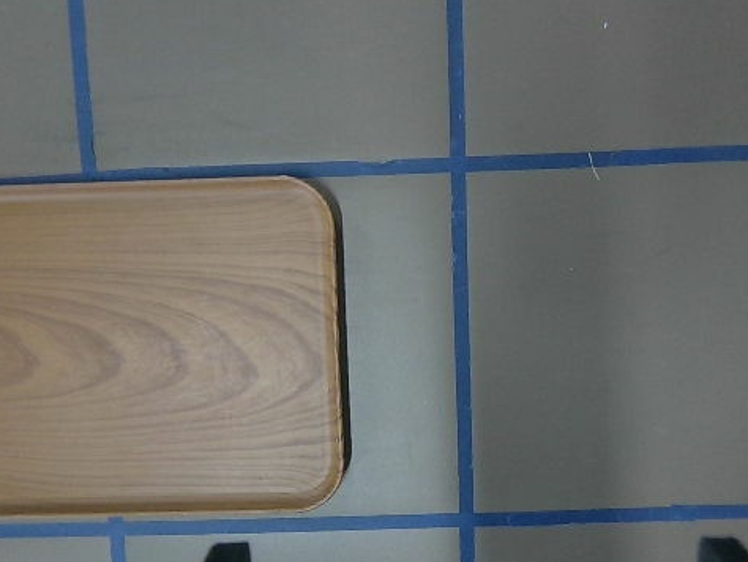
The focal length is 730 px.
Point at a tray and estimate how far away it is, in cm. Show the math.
Pixel: (122, 344)
Edges: (119, 183), (123, 512)
Apparent size = sqrt((123 - 119)^2 + (512 - 183)^2) = 329 px
Physical size: about 22.6 cm
Depth = focal length * physical size / apparent size = 730 * 22.6 / 329 = 50.1 cm
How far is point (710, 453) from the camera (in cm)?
49.4
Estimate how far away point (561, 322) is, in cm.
48.8
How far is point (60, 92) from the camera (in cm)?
47.9
